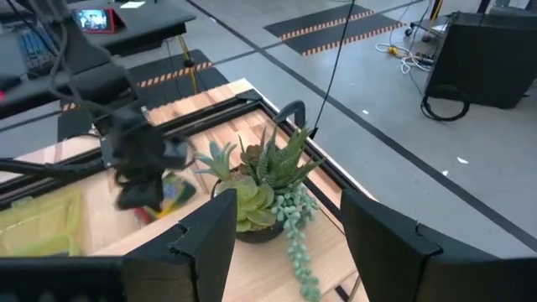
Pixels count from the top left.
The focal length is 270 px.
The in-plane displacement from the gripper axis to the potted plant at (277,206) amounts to 0.2 centimeters right and 10.9 centimeters down.
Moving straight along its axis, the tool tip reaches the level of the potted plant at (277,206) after 17.0 centimeters.
